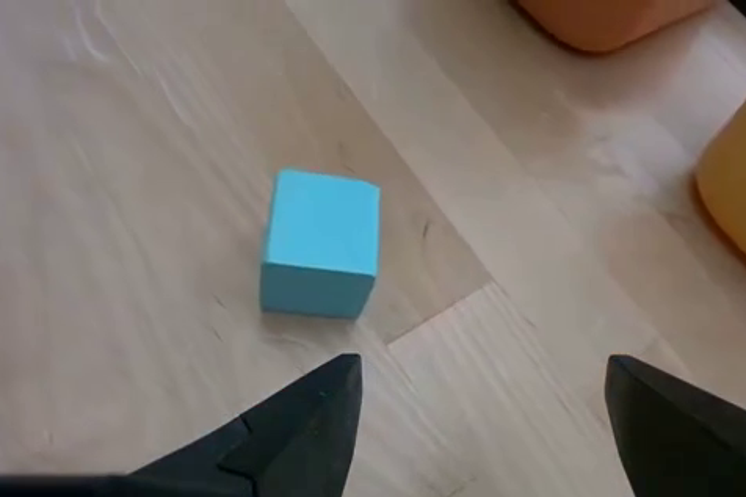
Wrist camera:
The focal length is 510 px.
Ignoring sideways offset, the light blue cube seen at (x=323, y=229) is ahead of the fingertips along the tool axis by 3.6 centimetres.
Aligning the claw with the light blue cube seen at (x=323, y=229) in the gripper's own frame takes 4.0 centimetres to the left and 2.2 centimetres up.
